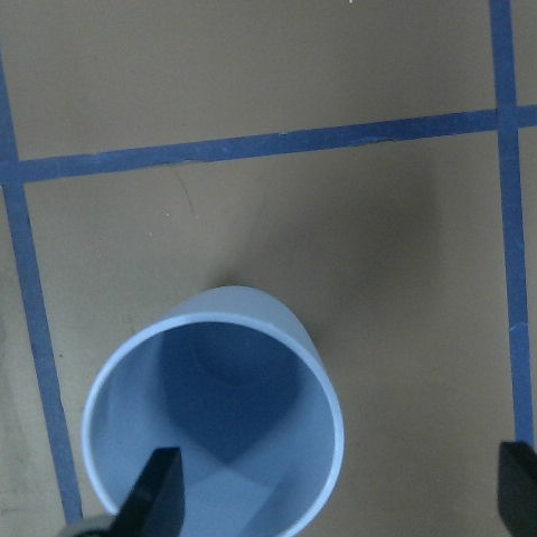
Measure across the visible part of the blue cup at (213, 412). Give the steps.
True size: about 7.5 cm
Opposite edges: (84, 412), (340, 412)
Size in pixels = 340 - 84 = 256 px
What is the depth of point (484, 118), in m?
0.24
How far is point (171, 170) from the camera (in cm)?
24.3
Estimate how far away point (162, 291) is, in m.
0.25
